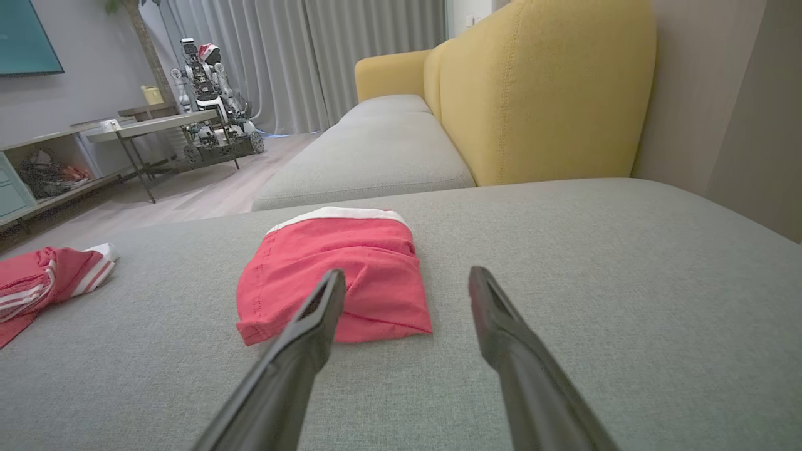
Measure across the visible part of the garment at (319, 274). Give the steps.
Real size ≈ 15.7 cm
Opposite edges: (240, 277), (419, 272)
Size in pixels = √((419 − 240)² + (277 − 272)²) = 179 px
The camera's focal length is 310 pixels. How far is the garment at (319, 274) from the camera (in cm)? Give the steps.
Distance = focal length × real size ÷ size in pixels = 310 × 15.7 ÷ 179 = 27.2 cm
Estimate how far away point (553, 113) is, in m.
0.584
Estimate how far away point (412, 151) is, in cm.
86.1
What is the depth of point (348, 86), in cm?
358.6
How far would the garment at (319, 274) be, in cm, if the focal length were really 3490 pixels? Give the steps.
Distance = focal length × real size ÷ size in pixels = 3490 × 15.7 ÷ 179 = 306.1 cm
